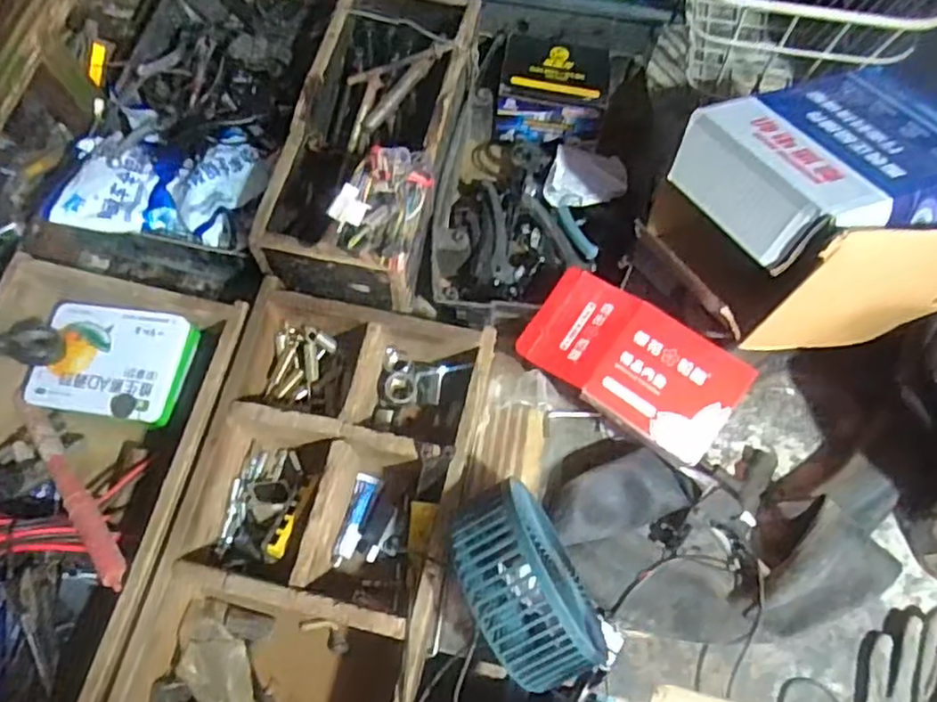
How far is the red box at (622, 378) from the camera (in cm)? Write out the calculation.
Opposite edges: (544, 303), (727, 422)
Actual size across the view ≈ 20.7 cm
Size in the image = √((727 − 544)² + (422 − 303)²) = 218 px
Focal length ≈ 680 px
Distance from the camera = focal length × actual size ÷ size in the image = 680 × 20.7 ÷ 218 = 64.6 cm
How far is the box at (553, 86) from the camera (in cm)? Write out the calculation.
Opposite edges: (497, 88), (609, 88)
Actual size across the view ≈ 13.5 cm
Size in the image = 609 − 497 = 112 px
Distance from the camera = focal length × actual size ÷ size in the image = 680 × 13.5 ÷ 112 = 82.0 cm
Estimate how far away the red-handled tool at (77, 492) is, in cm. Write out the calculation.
Opposite edges: (20, 391), (122, 587)
Actual size across the view ≈ 20.2 cm
Size in the image = √((122 − 20)² + (587 − 391)²) = 221 px
Distance from the camera = focal length × actual size ÷ size in the image = 680 × 20.2 ÷ 221 = 62.2 cm
